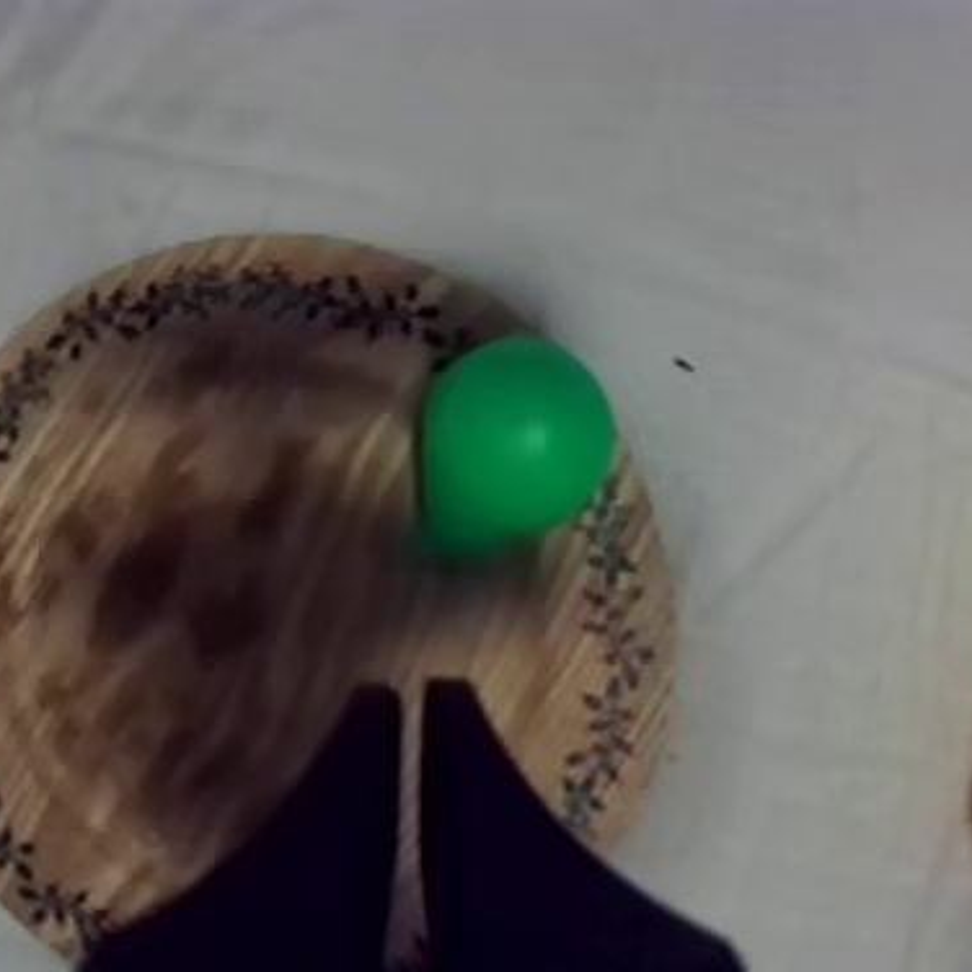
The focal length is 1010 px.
(1) To tow the board at (148, 595) toward the nearer side edge of the picture, do you pull it left?
Solution: yes
(2) Would the test x < width / 2 evaluate to true for the board at (148, 595)?
Solution: yes
